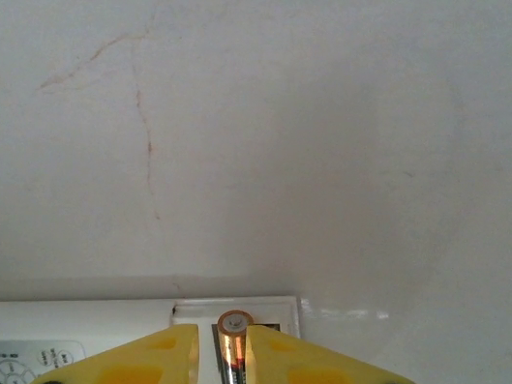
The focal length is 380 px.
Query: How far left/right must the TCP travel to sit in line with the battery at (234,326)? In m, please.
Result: Right by 0.003 m
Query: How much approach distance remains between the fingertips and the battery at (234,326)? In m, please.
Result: 0.012 m
